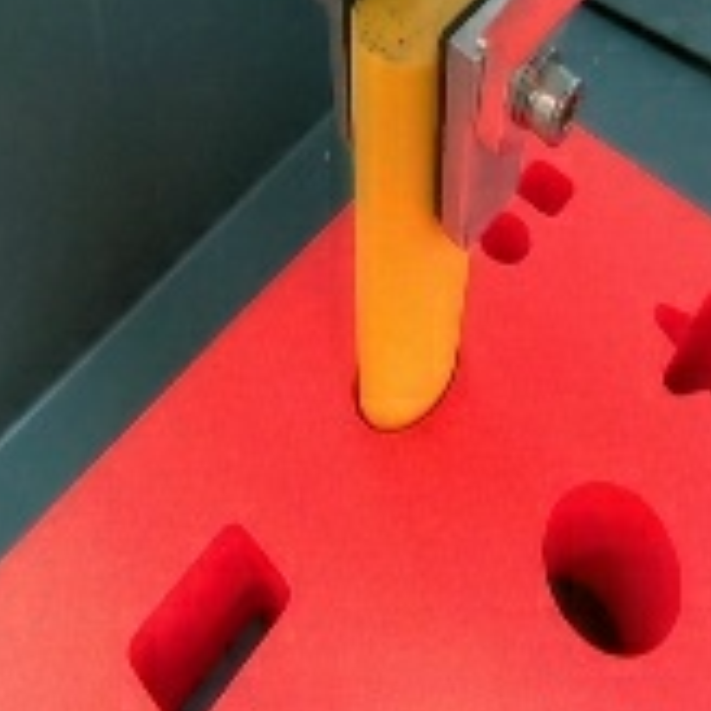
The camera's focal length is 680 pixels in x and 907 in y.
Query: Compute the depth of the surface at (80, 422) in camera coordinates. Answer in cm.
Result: 25.1 cm or so.
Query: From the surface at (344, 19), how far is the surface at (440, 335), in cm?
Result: Roughly 6.9 cm in a straight line.
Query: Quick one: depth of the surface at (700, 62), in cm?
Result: Roughly 34.3 cm.
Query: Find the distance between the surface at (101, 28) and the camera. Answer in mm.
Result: Roughly 234 mm.
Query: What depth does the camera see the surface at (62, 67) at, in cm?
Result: About 22.9 cm from the camera.
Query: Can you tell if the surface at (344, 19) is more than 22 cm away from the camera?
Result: no
